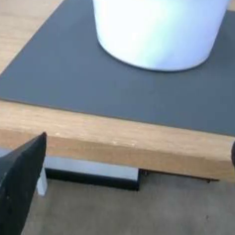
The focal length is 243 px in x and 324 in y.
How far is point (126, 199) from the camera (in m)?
1.24
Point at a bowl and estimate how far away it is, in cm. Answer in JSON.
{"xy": [162, 19], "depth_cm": 29.6}
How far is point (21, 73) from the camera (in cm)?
32.2
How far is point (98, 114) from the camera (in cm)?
27.7
